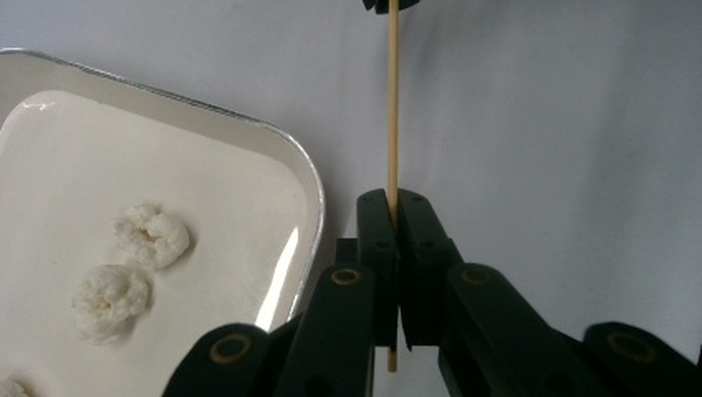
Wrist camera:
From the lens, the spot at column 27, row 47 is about 152 millimetres away.
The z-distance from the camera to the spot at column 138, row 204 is 135 millimetres.
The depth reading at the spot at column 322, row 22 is 140 millimetres.
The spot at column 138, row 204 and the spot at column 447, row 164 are 116 millimetres apart.
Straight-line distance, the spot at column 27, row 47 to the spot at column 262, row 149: 117 millimetres.
